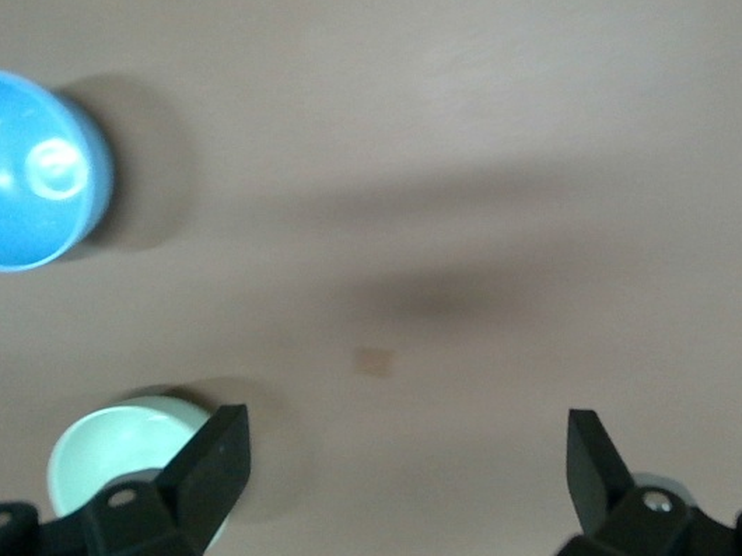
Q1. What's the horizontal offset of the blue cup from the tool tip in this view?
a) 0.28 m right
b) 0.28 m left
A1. b) 0.28 m left

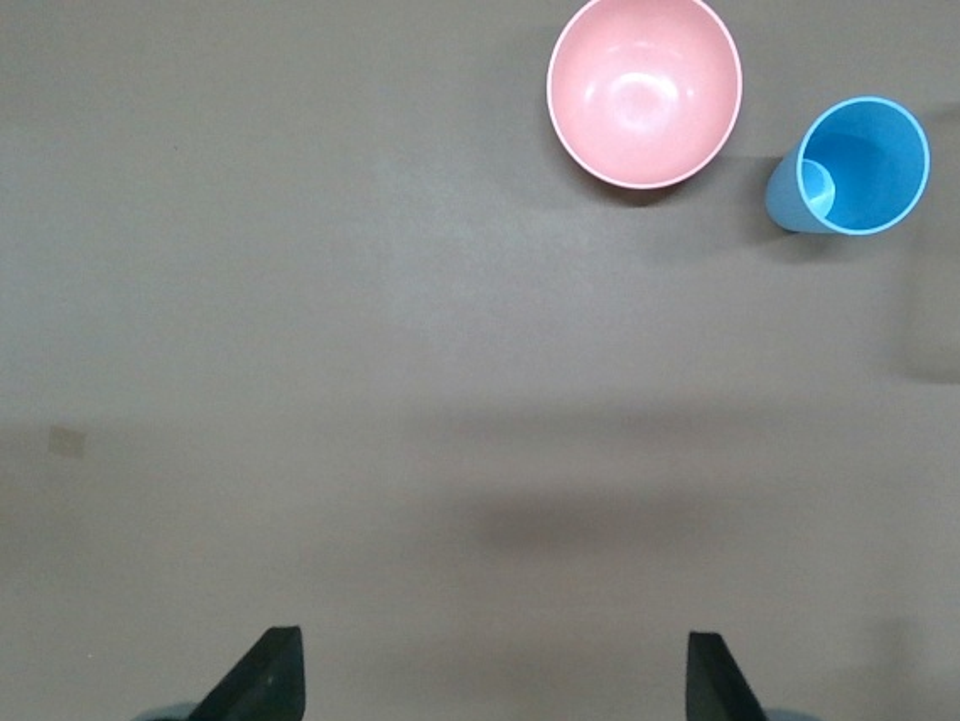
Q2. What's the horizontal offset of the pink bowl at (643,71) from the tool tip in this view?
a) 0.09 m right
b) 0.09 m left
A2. a) 0.09 m right

